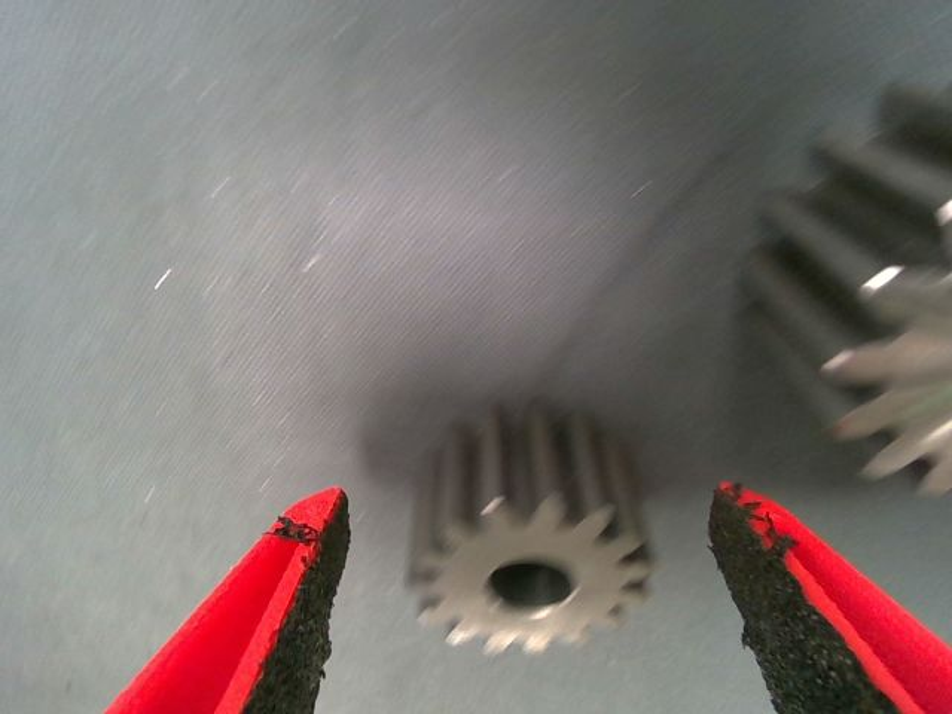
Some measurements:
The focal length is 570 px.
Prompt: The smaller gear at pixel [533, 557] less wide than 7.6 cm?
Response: Yes

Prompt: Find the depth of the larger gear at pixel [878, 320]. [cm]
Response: 6.6 cm from the camera.

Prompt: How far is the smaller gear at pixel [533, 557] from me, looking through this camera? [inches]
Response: Approximately 3.5 in.

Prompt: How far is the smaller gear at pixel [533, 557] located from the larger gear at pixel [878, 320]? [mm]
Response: About 57 mm apart.

